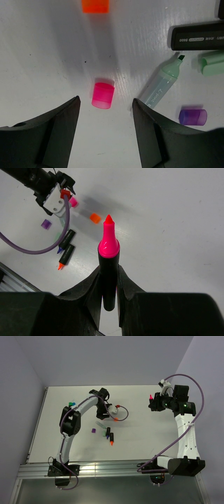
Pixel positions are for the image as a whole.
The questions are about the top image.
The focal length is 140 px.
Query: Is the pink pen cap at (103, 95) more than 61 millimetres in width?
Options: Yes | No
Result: No
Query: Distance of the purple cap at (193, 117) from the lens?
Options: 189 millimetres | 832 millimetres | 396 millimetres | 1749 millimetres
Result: 189 millimetres
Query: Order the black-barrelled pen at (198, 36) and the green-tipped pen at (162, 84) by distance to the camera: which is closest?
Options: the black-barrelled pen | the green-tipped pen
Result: the black-barrelled pen
